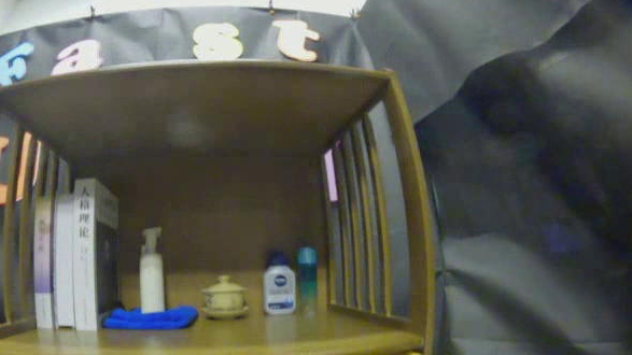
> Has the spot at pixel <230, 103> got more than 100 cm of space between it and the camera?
no
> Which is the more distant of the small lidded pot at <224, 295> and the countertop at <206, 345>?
the small lidded pot
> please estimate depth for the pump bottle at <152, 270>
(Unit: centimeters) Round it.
roughly 55 cm
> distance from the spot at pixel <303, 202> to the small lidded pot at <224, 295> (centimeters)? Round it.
roughly 28 cm
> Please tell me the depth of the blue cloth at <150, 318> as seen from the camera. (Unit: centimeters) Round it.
roughly 44 cm
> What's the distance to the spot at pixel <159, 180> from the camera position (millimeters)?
roughly 658 mm
